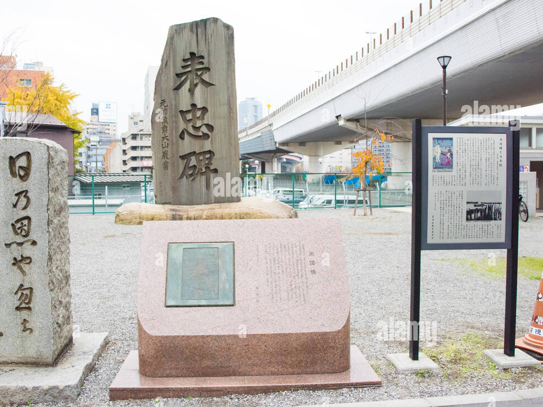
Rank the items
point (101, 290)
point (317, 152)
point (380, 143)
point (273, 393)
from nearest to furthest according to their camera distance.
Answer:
1. point (273, 393)
2. point (101, 290)
3. point (380, 143)
4. point (317, 152)

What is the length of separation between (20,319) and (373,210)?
1948cm

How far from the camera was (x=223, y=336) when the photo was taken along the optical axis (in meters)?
3.73

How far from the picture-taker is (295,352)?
3.81 meters

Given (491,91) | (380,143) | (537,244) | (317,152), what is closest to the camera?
(537,244)

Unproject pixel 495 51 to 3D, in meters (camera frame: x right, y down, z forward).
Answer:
(6.24, -4.25, 13.36)

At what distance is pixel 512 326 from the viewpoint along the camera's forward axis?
447 cm

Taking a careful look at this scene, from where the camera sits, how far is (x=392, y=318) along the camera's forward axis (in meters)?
5.95

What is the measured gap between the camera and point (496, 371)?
4.26 metres

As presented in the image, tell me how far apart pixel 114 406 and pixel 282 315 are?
1.51 metres

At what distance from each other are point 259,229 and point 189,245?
25.9 inches

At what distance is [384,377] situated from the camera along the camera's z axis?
4096mm

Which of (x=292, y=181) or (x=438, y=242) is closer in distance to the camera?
(x=438, y=242)

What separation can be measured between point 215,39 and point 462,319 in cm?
590

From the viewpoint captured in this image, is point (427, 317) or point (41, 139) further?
point (427, 317)

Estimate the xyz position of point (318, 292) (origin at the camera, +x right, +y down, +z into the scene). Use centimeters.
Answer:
(40, 76, 395)

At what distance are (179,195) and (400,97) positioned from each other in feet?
47.3

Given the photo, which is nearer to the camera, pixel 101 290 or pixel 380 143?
pixel 101 290

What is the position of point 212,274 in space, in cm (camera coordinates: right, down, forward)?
(-52, 63, 399)

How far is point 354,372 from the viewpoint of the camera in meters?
3.98

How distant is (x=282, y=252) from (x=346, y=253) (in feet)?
22.5

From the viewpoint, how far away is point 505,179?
441cm

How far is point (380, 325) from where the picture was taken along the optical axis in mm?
5636
